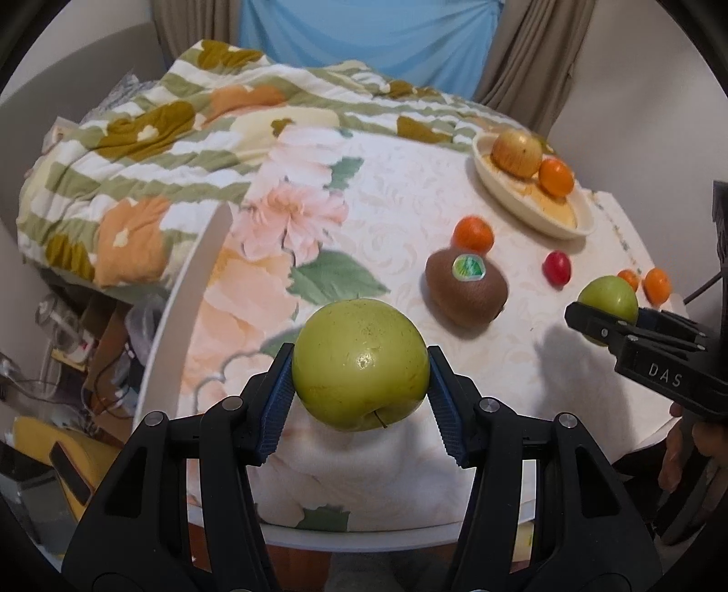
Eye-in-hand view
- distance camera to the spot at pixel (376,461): 13.3cm
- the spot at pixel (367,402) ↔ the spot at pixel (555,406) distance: 17.5cm
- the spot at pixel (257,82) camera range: 64.8cm
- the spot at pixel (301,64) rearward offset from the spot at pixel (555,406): 98.6cm
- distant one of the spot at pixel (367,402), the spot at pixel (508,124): the spot at pixel (508,124)
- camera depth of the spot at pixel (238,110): 63.6cm
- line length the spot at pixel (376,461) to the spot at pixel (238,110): 84.7cm
